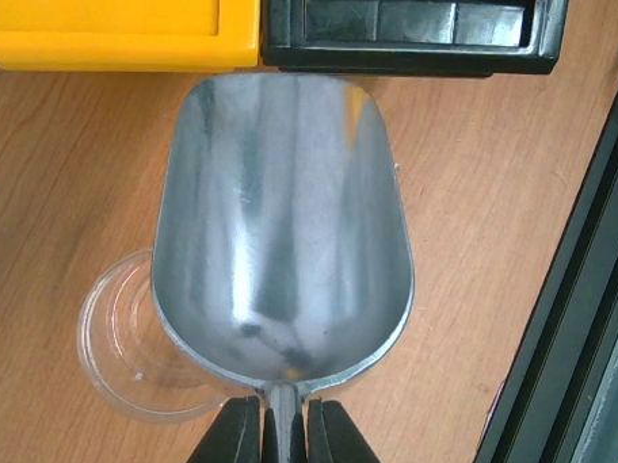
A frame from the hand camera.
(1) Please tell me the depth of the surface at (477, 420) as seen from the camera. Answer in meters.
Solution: 0.324m
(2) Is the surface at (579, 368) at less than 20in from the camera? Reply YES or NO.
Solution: YES
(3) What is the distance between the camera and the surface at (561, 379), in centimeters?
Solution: 33.5cm
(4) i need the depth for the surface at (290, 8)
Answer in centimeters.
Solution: 19.6cm
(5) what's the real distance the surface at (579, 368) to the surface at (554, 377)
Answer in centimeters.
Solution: 1.8cm
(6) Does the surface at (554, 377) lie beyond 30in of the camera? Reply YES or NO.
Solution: NO
